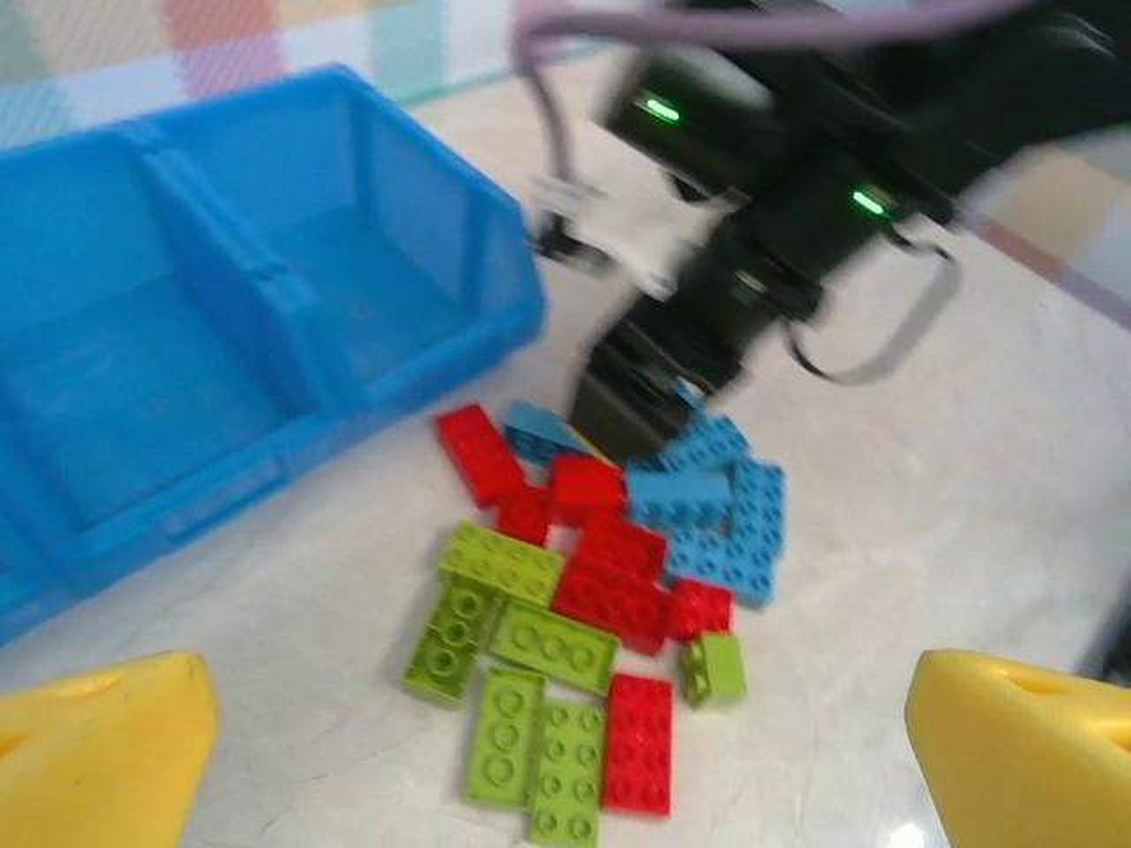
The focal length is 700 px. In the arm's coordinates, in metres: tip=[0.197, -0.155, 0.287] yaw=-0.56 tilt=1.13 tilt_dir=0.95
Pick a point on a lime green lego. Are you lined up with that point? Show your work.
Lime green lego: at (504, 755)
Where the gripper would land if lowered straight down: below the image
Gap right in the image ~ 0.010 m
Gap up in the image ~ 0.052 m
Image right, in the arm's axes = (cos(yaw), sin(yaw)) = (cos(-0.56), sin(-0.56)) = (0.847, -0.531)
Image up, in the arm's axes = (-sin(yaw), cos(yaw)) = (0.531, 0.847)
Move = gap right * image right + gap up * image up = 0.010 * (0.847, -0.531) + 0.052 * (0.531, 0.847) = (0.036, 0.039) m
Target = tip + move = (0.197, -0.155) + (0.036, 0.039) = (0.233, -0.116) m
Distance to move = sqrt(0.036**2 + 0.039**2) = 0.053 m
Lined up (within 0.02 m)? 0.053 >= 0.02, so no
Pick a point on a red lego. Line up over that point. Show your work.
Red lego: at (638, 737)
Where the gripper would land if lowered straight down: below the image
Gap right in the image ~ 0.075 m
Gap up in the image ~ 0.060 m
Image right, in the arm's axes = (cos(yaw), sin(yaw)) = (cos(-0.56), sin(-0.56)) = (0.847, -0.531)
Image up, in the arm's axes = (-sin(yaw), cos(yaw)) = (0.531, 0.847)
Move = gap right * image right + gap up * image up = 0.075 * (0.847, -0.531) + 0.060 * (0.531, 0.847) = (0.095, 0.011) m
Target = tip + move = (0.197, -0.155) + (0.095, 0.011) = (0.292, -0.144) m
Distance to move = sqrt(0.095**2 + 0.011**2) = 0.096 m
Already lined up (within 0.02 m)? 0.096 >= 0.02, so no
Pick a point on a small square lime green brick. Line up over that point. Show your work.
Small square lime green brick: at (713, 658)
Where the gripper would land if lowered straight down: below the image
Gap right in the image ~ 0.114 m
Gap up in the image ~ 0.097 m
Image right, in the arm's axes = (cos(yaw), sin(yaw)) = (cos(-0.56), sin(-0.56)) = (0.847, -0.531)
Image up, in the arm's axes = (-sin(yaw), cos(yaw)) = (0.531, 0.847)
Move = gap right * image right + gap up * image up = 0.114 * (0.847, -0.531) + 0.097 * (0.531, 0.847) = (0.148, 0.022) m
Target = tip + move = (0.197, -0.155) + (0.148, 0.022) = (0.345, -0.133) m
Distance to move = sqrt(0.148**2 + 0.022**2) = 0.150 m
Already lined up (within 0.02 m)? 0.150 >= 0.02, so no
